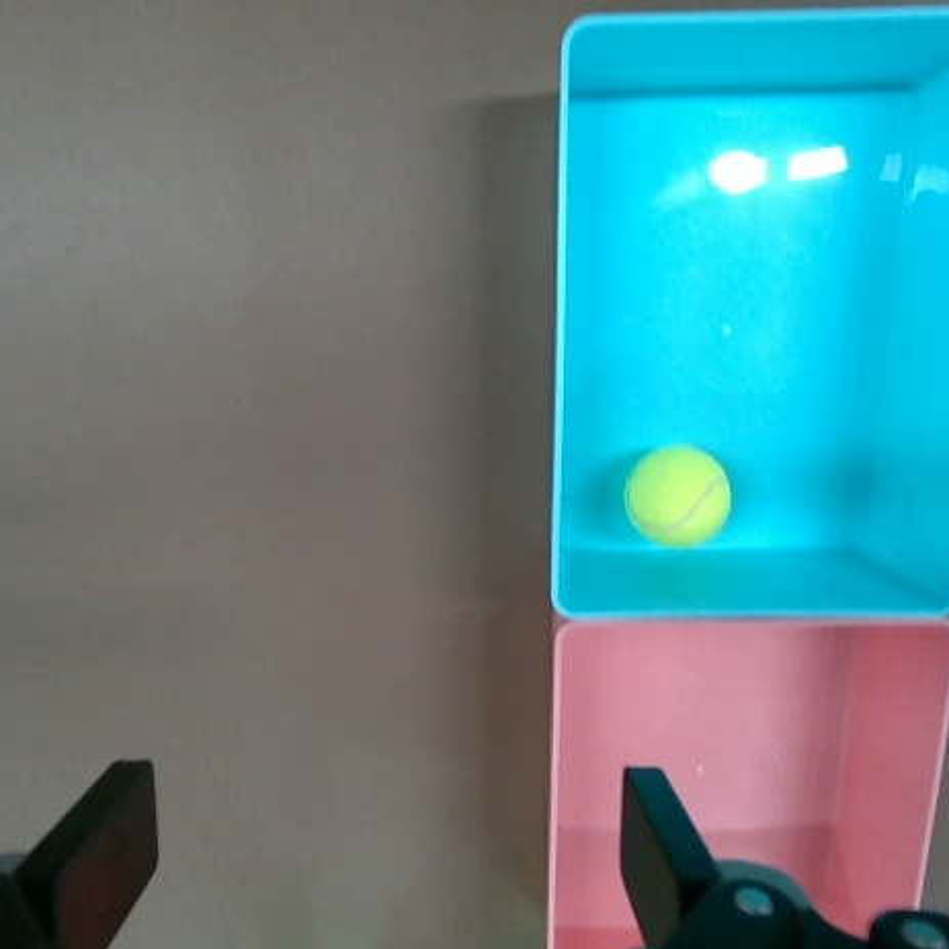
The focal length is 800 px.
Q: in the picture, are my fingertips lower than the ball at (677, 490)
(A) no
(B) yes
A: (B)
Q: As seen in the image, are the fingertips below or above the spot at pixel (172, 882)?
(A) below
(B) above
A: (B)
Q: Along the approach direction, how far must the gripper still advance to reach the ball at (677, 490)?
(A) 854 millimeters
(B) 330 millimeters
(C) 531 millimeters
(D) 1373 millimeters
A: (B)
